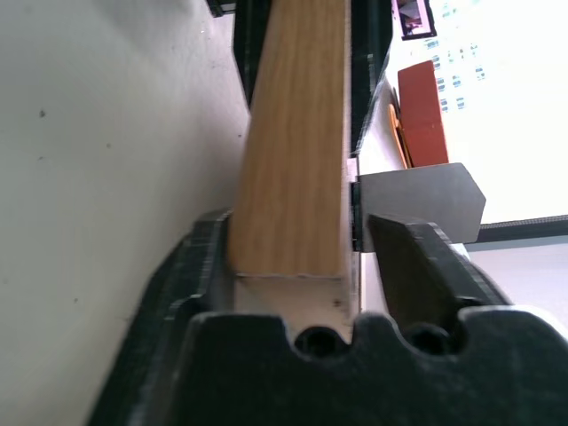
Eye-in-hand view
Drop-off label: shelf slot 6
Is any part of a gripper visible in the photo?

Yes, it is.

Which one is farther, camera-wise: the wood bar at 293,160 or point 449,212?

point 449,212

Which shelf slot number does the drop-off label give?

The label gives shelf slot 6.

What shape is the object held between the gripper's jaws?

It is a long rectangular block.

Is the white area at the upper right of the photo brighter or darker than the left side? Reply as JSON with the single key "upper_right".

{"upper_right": "brighter"}

